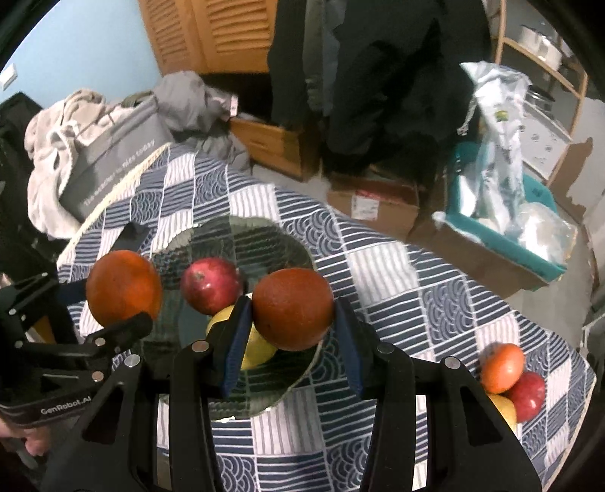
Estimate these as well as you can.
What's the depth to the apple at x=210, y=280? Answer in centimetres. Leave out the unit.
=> 24.2
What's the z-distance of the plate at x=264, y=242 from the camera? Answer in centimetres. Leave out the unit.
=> 30.5
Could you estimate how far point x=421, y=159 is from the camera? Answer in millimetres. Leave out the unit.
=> 494
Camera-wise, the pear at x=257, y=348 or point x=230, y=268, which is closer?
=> pear at x=257, y=348
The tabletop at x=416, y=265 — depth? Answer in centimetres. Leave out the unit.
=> 25.4
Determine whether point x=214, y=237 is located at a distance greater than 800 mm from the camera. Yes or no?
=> no
